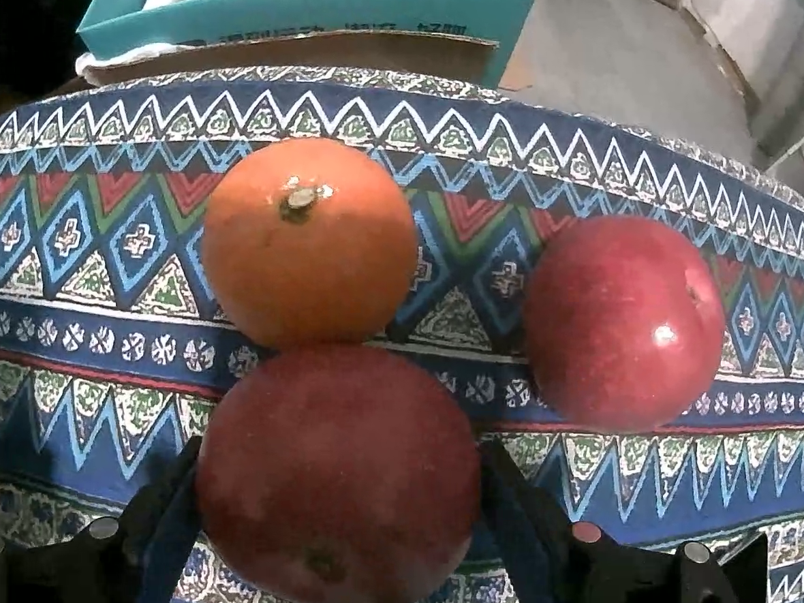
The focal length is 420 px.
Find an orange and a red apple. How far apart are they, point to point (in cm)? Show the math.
Orange: pixel (310, 238), depth ≈ 9.8 cm
Red apple: pixel (624, 315), depth ≈ 9.2 cm
Offset across the image ≈ 8.3 cm
Depth offset = 9.8 − 9.2 = 0.6 cm
Distance = √(offset across the image² + depth offset²) = √(8.3² + 0.6²) = 8.3 cm
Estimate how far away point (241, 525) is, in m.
0.080
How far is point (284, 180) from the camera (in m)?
0.099
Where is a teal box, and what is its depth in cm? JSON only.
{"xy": [116, 26], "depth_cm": 20.9}
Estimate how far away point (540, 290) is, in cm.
12.0
